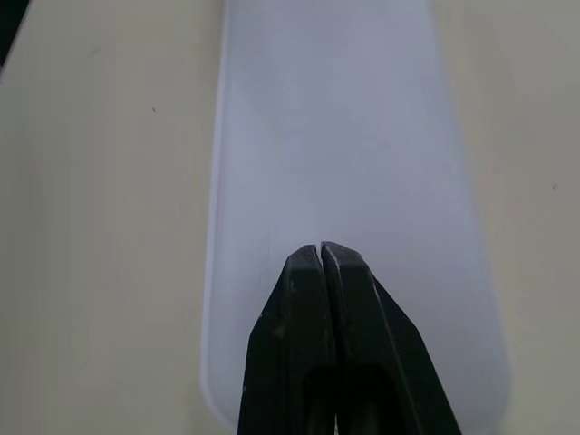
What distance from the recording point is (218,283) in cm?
11.3

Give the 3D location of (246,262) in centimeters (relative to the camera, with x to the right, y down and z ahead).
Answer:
(-1.2, 1.3, 10.7)

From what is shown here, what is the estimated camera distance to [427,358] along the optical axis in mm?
61

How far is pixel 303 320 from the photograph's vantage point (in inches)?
2.54

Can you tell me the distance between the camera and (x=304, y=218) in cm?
11.3

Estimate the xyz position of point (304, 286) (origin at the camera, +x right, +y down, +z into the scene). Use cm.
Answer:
(0.4, 1.4, 7.1)

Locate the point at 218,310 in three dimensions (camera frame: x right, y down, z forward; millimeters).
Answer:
(-21, 29, 112)

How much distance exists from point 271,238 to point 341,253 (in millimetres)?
33

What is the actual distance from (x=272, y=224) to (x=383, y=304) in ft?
0.168

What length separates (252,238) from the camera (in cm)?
11.0

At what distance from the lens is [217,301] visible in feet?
0.371

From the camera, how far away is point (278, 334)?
64 mm

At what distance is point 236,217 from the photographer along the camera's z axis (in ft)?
0.372

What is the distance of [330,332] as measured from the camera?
63 millimetres
